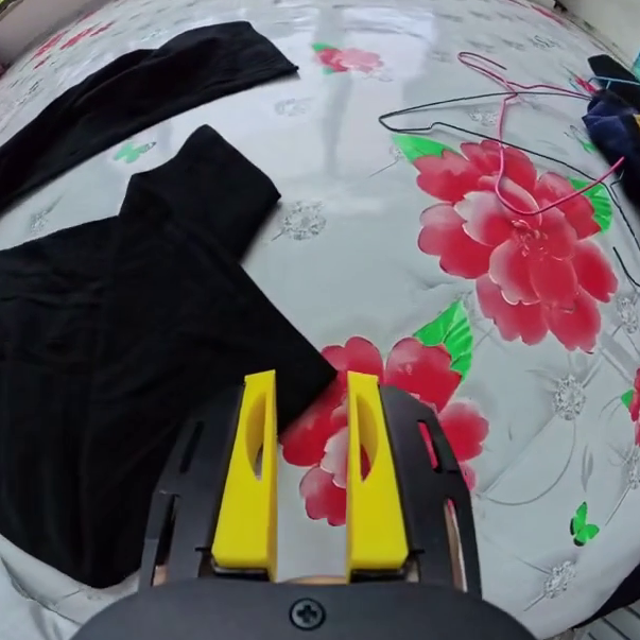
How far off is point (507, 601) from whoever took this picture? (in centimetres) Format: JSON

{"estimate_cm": 14.4}

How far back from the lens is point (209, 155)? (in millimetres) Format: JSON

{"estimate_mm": 269}

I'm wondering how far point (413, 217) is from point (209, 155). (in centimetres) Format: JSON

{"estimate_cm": 20.1}

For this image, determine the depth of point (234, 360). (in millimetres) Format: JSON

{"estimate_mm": 204}

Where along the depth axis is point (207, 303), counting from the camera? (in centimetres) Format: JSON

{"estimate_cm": 21.7}

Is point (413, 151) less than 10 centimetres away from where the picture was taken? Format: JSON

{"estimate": false}

